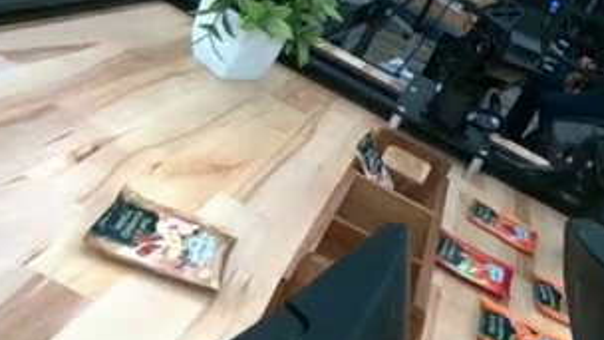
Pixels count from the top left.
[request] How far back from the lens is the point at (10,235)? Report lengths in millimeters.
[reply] About 360 mm.
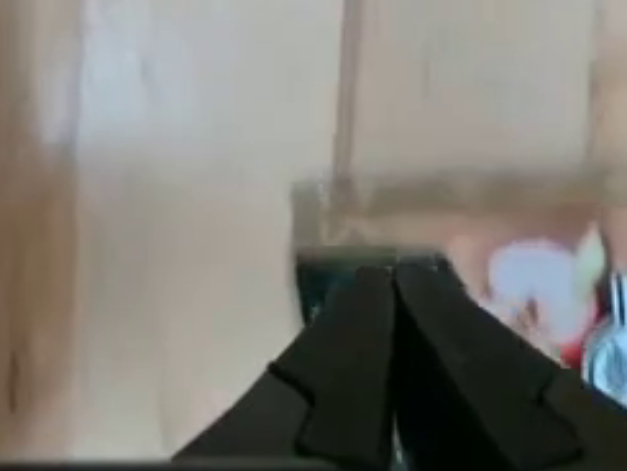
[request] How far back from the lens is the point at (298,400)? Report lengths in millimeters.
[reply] About 71 mm.
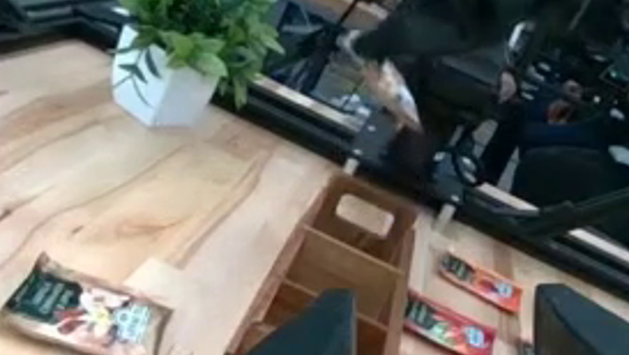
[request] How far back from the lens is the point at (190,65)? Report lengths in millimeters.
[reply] About 591 mm.
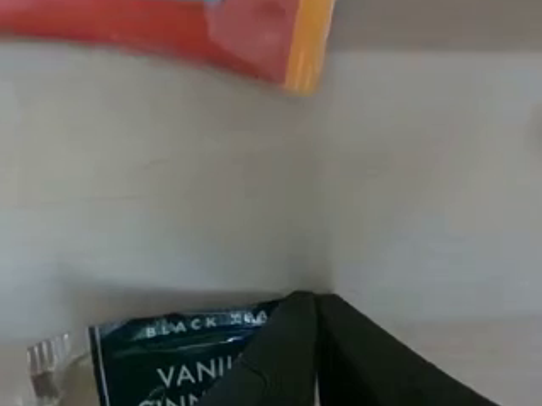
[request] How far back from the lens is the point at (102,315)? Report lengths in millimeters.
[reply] About 96 mm.
